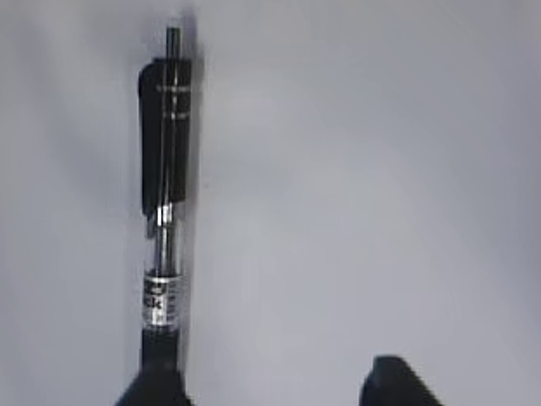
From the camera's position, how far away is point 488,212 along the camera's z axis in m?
0.235

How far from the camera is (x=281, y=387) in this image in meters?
0.268

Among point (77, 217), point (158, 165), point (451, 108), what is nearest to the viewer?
point (451, 108)

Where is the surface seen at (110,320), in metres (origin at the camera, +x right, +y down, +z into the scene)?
(-0.053, 0.039, 0.282)

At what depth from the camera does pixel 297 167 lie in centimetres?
25.0

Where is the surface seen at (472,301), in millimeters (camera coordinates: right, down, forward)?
(58, 28, 242)

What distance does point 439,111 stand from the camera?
0.234 metres

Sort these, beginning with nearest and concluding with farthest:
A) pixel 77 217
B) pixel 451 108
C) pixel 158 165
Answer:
pixel 451 108 < pixel 158 165 < pixel 77 217

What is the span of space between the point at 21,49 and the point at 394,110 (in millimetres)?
120

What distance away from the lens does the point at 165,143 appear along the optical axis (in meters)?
0.250

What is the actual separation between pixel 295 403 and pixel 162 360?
0.044 m

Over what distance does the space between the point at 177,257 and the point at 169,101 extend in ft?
0.163

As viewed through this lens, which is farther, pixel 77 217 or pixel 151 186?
pixel 77 217

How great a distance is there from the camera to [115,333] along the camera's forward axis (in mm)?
282

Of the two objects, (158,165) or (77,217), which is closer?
(158,165)

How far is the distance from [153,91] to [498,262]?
0.361 feet

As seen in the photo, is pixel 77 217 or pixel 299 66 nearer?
pixel 299 66

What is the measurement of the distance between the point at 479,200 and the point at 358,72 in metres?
0.049

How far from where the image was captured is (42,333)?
0.956 ft

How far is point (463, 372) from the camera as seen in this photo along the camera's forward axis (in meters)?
0.248

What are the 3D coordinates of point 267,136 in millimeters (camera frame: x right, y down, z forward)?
(-1, -20, 251)

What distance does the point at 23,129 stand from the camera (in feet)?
0.904

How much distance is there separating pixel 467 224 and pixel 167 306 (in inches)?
3.70
